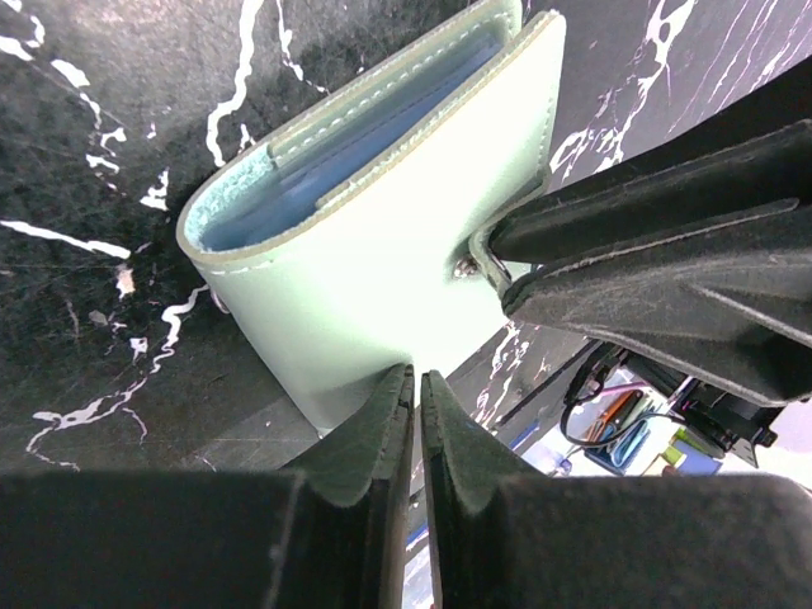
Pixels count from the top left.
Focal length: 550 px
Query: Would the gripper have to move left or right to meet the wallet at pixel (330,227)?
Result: Left
